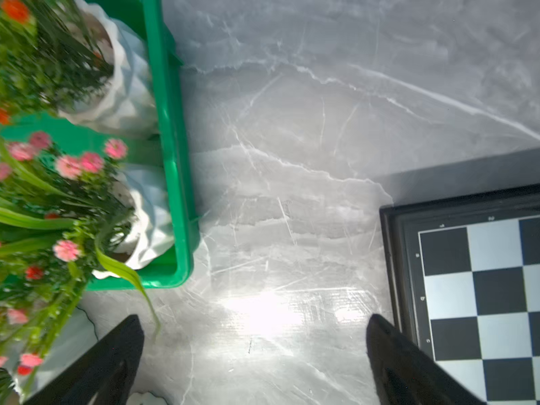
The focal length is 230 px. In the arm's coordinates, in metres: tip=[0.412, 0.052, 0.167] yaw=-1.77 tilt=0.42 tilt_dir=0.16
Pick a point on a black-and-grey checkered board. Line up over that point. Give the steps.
Black-and-grey checkered board: pixel (504, 270)
Going straight down, the gripper lands at: (277, 238)
Gap right in the picture ≈ 0.184 m
Gap up in the picture ≈ -0.007 m
Picture right, in the arm's axes = (cos(yaw), sin(yaw)) = (cos(-1.77), sin(-1.77)) = (-0.198, -0.980)
Picture up, in the arm's axes = (-sin(yaw), cos(yaw)) = (0.980, -0.198)
Move = gap right × picture right + gap up × picture up = 0.184 × (-0.198, -0.980) + (-0.007) × (0.980, -0.198) = (-0.043, -0.179) m
Goal = tip + move = (0.412, 0.052) + (-0.043, -0.179) = (0.369, -0.127) m
Length of the move = √((-0.043)² + (-0.179)²) = 0.184 m
Lined up before moving (within 0.02 m)? 0.184 ≥ 0.02, so no
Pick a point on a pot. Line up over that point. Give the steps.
Pot: pixel (140, 187)
Going straight down, the gripper lands at: (277, 238)
Gap right in the picture ≈ -0.106 m
Gap up in the picture ≈ 0.052 m
Picture right, in the arm's axes = (cos(yaw), sin(yaw)) = (cos(-1.77), sin(-1.77)) = (-0.198, -0.980)
Picture up, in the arm's axes = (-sin(yaw), cos(yaw)) = (0.980, -0.198)
Move = gap right × picture right + gap up × picture up = -0.106 × (-0.198, -0.980) + 0.052 × (0.980, -0.198) = (0.072, 0.094) m
Goal = tip + move = (0.412, 0.052) + (0.072, 0.094) = (0.484, 0.146) m
Length of the move = √(0.072² + 0.094²) = 0.118 m
Lined up before moving (within 0.02 m)? 0.118 ≥ 0.02, so no
